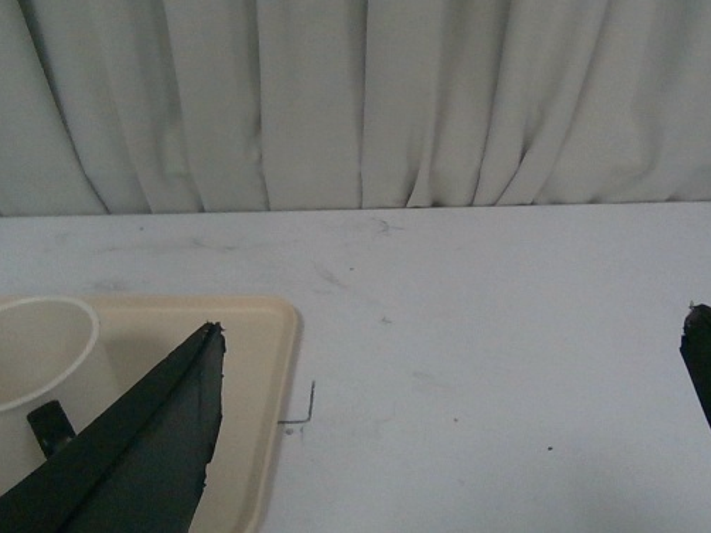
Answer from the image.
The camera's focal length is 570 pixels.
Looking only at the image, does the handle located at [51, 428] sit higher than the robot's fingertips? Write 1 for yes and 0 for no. 0
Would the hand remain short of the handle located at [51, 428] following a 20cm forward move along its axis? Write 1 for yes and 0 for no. 0
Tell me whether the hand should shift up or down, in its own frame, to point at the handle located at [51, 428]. down
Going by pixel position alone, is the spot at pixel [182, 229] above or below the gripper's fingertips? above
